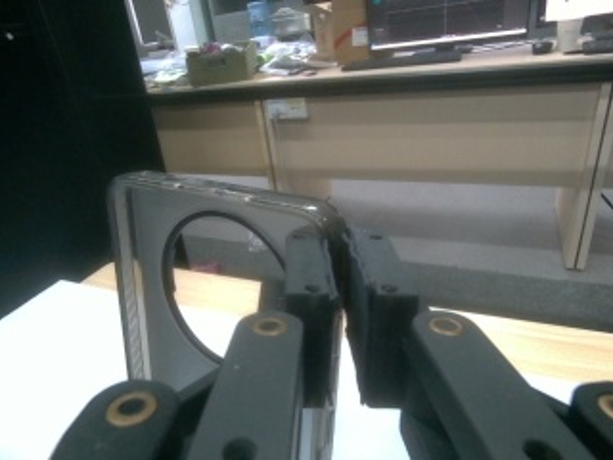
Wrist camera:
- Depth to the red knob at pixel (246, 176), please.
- The camera can't see the red knob from here.
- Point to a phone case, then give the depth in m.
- (144, 321), 0.2m
